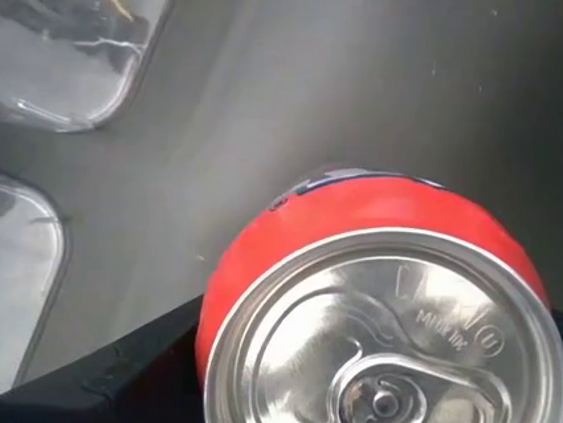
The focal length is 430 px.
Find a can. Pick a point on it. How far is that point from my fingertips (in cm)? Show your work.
Where the fingertips would meet: at (368, 313), depth ≈ 11.0 cm
Can: at (382, 358), depth ≈ 7.6 cm
Forward = object depth − fingertip depth = 7.6 − 11.0 = -3.4 cm
Right of the fingertips ≈ -0.1 cm
Down from the fingertips ≈ 0.2 cm
Distance = √(forward² + right² + down²) = √((-3.4)² + (-0.1)² + 0.2²) = 3.4 cm
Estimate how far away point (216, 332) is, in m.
0.07
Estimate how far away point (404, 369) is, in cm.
7.6
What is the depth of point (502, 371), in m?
0.07
